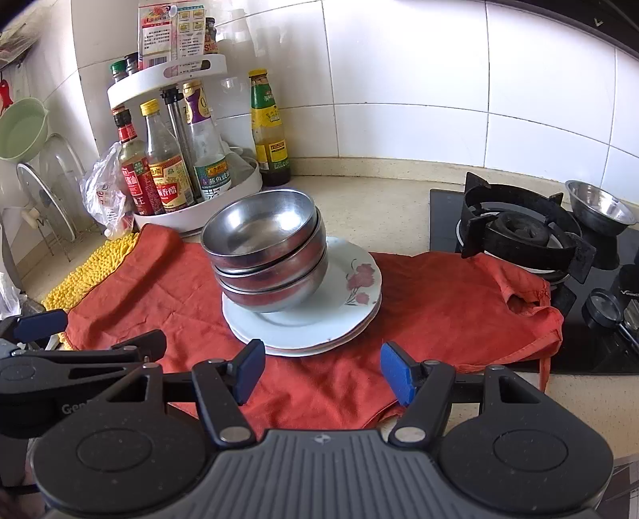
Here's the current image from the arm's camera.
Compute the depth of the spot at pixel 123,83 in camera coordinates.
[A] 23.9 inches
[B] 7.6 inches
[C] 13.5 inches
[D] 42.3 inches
[C]
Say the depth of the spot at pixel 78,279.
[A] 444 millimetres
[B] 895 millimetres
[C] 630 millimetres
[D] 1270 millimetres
[A]
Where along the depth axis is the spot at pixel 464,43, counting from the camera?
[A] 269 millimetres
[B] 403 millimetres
[B]
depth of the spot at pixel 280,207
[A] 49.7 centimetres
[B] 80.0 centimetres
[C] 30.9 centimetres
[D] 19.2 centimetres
[C]
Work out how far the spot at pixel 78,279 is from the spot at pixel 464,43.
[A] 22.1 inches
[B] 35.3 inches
[B]
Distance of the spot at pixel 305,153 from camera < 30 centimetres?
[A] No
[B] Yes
[A]
